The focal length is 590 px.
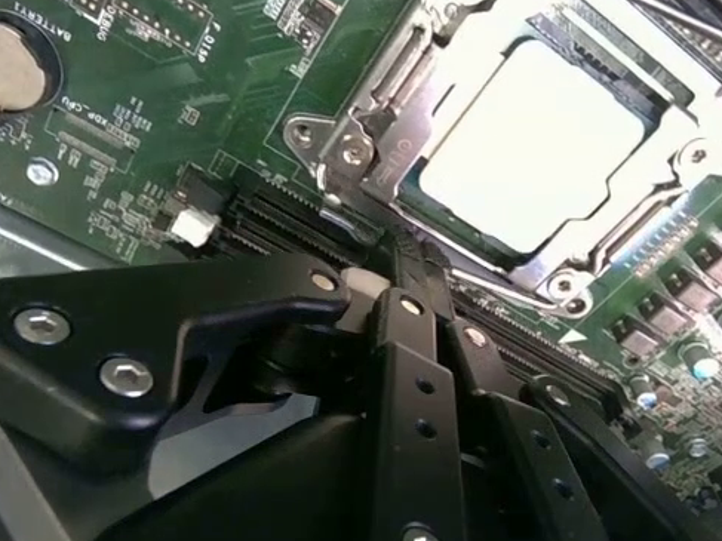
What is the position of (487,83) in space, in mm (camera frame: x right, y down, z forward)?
(28, -42, 133)

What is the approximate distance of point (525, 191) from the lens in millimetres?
147

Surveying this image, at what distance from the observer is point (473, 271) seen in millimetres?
167

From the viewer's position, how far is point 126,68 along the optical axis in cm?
14.1

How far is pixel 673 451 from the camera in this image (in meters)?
0.21

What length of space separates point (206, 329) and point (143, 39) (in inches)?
3.30

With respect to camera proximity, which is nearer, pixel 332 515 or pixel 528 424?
pixel 332 515

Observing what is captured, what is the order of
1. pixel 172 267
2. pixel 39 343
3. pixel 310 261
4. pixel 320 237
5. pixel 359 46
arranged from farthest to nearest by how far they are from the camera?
pixel 320 237, pixel 359 46, pixel 310 261, pixel 172 267, pixel 39 343

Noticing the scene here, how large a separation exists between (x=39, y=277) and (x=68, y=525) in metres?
0.03

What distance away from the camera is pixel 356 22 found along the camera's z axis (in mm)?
134

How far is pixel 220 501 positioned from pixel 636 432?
0.15 metres

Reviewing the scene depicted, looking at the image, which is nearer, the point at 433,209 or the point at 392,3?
the point at 392,3

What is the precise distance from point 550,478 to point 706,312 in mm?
121

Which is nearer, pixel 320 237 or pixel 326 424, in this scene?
pixel 326 424

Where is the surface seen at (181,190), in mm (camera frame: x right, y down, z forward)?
(-47, -21, 157)

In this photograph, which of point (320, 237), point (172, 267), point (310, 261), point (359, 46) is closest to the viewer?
point (172, 267)

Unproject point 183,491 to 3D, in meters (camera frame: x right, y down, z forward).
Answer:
(-0.020, 0.025, 0.065)

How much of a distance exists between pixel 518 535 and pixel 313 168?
102 mm

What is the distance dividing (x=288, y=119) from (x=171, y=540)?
109mm

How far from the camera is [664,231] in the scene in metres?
0.16

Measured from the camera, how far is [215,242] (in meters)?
0.16

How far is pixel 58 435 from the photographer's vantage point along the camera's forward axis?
0.07 meters

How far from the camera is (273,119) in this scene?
0.15 meters
